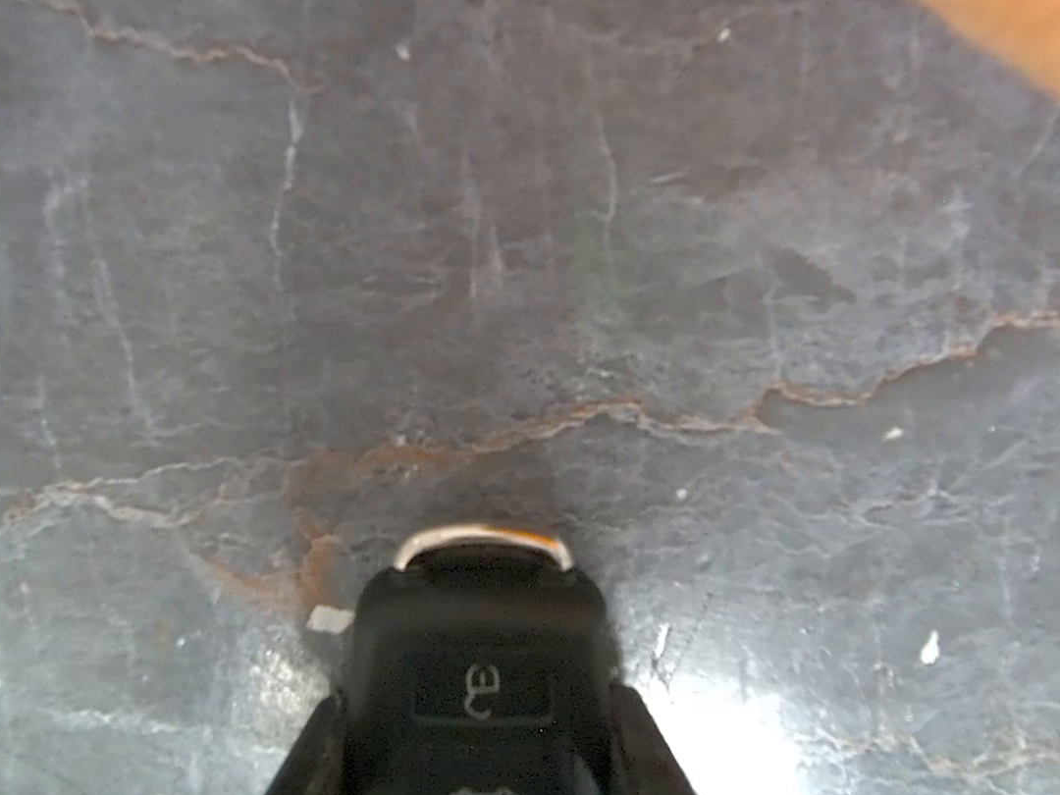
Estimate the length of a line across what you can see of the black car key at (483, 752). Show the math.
Real span: about 3.0 cm
Opposite edges: (347, 752), (608, 752)
Span in the image = 608 - 347 = 261 px
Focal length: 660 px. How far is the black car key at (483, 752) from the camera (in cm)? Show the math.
Distance = focal length * real span / span in the image = 660 * 3.0 / 261 = 7.6 cm
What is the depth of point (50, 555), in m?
0.09
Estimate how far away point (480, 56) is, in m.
0.08
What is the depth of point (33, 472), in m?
0.09
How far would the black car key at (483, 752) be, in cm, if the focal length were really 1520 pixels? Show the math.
Distance = focal length * real span / span in the image = 1520 * 3.0 / 261 = 17.5 cm
